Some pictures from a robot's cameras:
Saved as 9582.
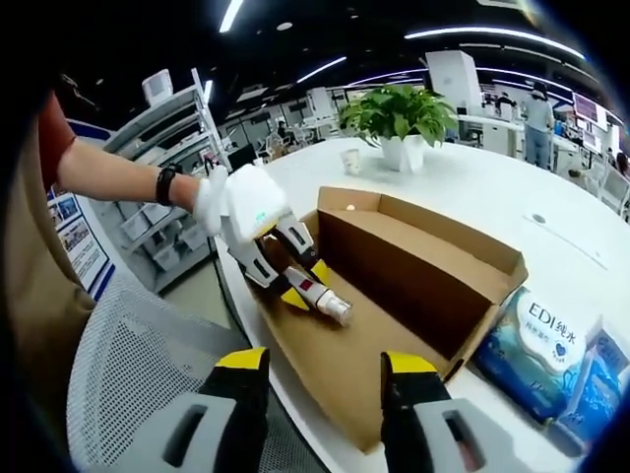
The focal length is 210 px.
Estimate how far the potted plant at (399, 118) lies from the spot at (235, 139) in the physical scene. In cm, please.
613 centimeters.
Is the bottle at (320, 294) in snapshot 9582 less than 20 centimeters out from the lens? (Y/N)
N.
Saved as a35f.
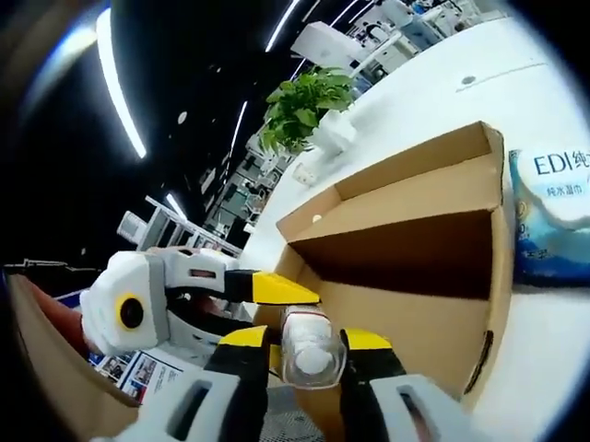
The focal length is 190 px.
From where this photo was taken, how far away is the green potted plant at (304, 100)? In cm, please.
47 centimeters.
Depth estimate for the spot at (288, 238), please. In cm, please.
32 centimeters.
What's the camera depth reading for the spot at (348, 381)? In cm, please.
6 centimeters.
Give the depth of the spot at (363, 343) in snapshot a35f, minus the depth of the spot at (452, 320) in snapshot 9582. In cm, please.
-9 centimeters.
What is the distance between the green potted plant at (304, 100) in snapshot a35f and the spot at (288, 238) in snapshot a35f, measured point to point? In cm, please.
44 centimeters.
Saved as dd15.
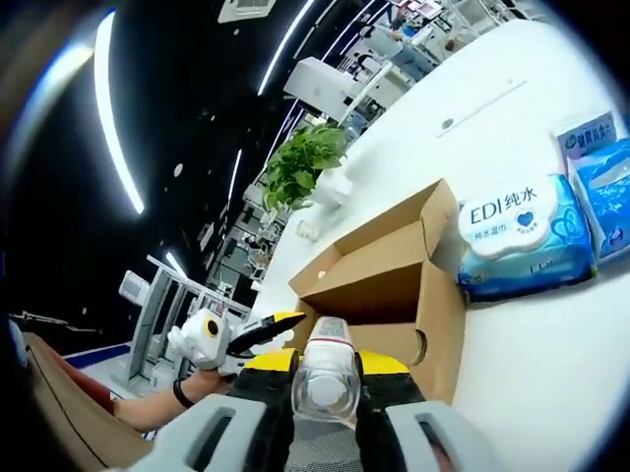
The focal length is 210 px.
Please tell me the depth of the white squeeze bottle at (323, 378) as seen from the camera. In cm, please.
8 centimeters.
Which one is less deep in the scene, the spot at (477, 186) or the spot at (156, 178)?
The spot at (477, 186).
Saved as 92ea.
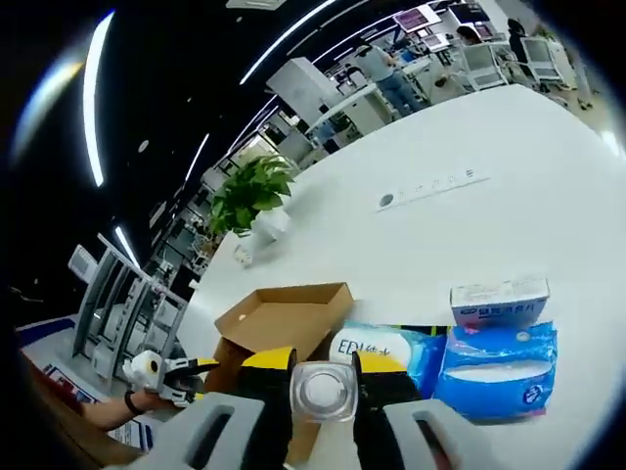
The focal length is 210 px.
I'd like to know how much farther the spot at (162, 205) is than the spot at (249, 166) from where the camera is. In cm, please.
361 centimeters.
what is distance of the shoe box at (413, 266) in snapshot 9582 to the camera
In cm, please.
20 centimeters.
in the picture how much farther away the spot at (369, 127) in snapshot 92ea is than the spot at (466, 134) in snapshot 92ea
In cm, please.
227 centimeters.
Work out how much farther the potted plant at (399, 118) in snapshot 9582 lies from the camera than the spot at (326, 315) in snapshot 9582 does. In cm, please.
17 centimeters.
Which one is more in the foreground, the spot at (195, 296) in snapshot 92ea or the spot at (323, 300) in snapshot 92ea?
The spot at (323, 300) in snapshot 92ea.
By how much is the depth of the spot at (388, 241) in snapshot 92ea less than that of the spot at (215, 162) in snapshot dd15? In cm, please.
343 centimeters.
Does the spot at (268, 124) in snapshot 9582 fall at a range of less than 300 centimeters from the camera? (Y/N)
N.
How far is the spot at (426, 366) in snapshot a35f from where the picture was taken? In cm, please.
12 centimeters.
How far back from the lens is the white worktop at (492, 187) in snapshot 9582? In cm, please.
43 centimeters.
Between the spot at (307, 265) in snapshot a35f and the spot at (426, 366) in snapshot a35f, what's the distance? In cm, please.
24 centimeters.
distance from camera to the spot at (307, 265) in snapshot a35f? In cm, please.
33 centimeters.
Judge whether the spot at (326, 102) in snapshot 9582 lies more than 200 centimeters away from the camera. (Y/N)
Y.
